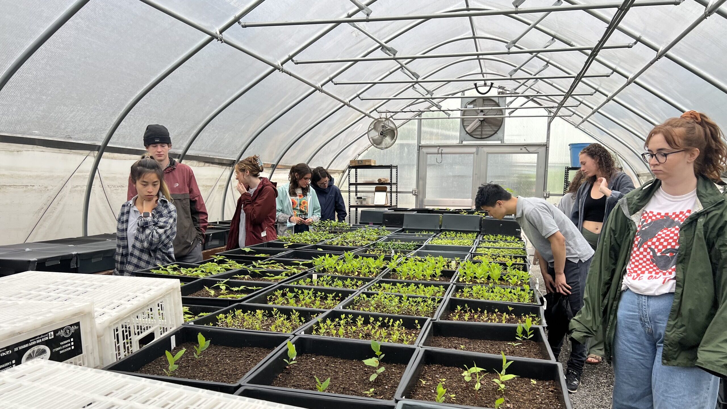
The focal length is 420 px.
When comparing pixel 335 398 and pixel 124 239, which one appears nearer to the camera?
pixel 335 398

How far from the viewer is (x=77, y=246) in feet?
11.5

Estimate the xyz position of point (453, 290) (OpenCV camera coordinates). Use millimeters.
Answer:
(528, 506, 2482)

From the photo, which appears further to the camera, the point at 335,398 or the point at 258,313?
the point at 258,313

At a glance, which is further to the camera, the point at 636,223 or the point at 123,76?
the point at 123,76

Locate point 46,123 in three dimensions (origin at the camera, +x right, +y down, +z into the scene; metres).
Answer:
(-2.94, -0.75, 3.92)

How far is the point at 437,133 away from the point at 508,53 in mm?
6645

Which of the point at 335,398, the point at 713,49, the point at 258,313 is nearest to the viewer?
the point at 335,398

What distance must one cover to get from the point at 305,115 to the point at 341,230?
3401mm

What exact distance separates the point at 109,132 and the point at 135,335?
12.9 feet

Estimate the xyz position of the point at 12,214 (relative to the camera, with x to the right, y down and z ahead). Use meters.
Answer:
(-3.14, 0.09, 3.79)

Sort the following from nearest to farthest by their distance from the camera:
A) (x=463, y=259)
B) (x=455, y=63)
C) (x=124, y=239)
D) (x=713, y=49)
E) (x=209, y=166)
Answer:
(x=124, y=239)
(x=463, y=259)
(x=713, y=49)
(x=209, y=166)
(x=455, y=63)

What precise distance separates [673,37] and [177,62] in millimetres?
5236

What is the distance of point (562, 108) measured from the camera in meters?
10.2

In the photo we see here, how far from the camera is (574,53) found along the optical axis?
6.76m

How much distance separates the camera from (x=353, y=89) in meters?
8.10

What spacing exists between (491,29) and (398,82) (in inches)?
92.6

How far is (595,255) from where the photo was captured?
181cm

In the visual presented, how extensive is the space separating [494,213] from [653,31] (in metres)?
3.52

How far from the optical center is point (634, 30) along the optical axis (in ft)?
15.9

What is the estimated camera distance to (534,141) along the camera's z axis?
36.1 ft

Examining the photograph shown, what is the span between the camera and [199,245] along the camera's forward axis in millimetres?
3213

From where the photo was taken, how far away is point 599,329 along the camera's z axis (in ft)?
5.78
